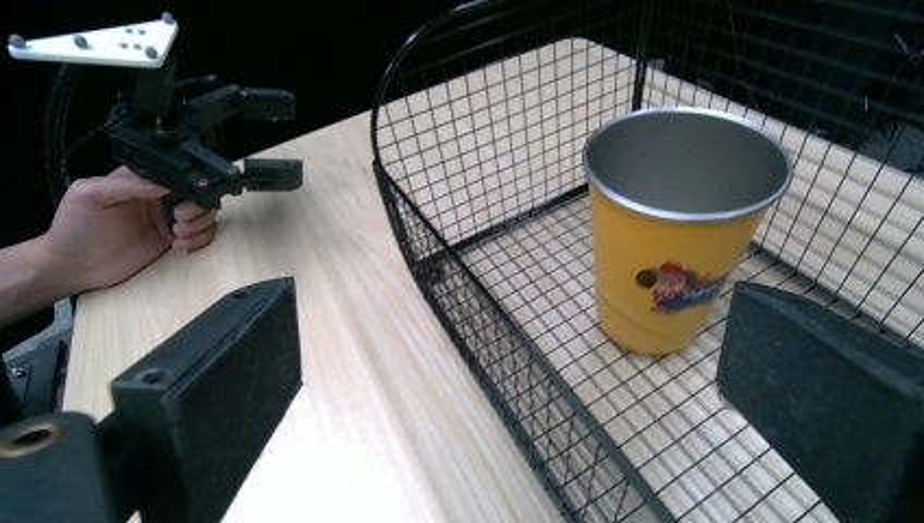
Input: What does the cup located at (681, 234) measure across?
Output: About 7 cm, judging by the image.
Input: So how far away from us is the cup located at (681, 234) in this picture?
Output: About 19 cm.
